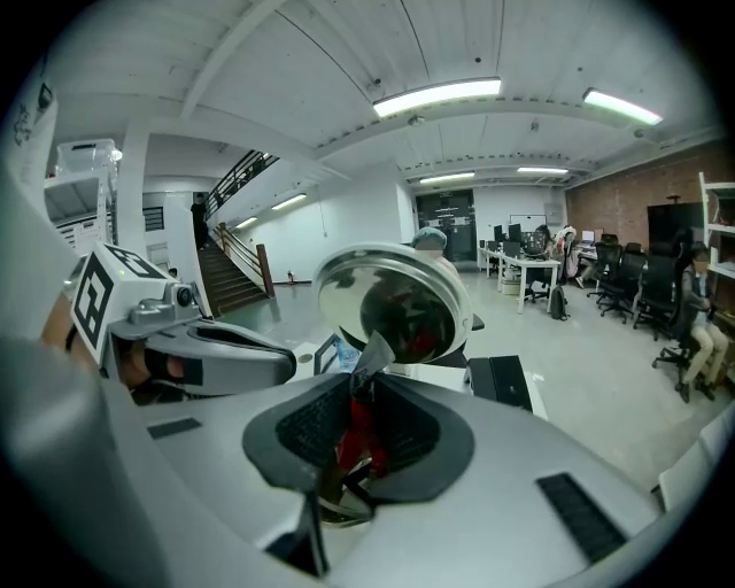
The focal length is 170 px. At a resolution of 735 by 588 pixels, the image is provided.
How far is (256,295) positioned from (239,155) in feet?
13.28

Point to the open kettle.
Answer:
(395, 300)

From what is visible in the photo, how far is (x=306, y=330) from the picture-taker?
8.285ft

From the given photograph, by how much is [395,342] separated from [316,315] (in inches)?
108.59

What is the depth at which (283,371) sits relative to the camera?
0.11 metres

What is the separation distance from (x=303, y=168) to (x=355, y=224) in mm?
1634

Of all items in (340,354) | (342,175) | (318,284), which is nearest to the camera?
(318,284)

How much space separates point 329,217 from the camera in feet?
13.46

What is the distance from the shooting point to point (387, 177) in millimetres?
3288

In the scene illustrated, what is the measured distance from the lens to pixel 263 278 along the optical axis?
3.80m

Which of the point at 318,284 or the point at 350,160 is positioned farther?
the point at 350,160

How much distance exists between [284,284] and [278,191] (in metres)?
2.82

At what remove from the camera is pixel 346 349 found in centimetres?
48.4

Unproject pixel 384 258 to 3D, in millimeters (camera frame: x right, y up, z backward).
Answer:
(11, 18, -102)

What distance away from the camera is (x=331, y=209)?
4.01 m

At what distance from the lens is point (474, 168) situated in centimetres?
304.7

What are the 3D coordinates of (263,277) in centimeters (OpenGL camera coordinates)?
(-243.8, 30.2, -379.6)

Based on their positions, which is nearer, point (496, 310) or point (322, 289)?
point (322, 289)
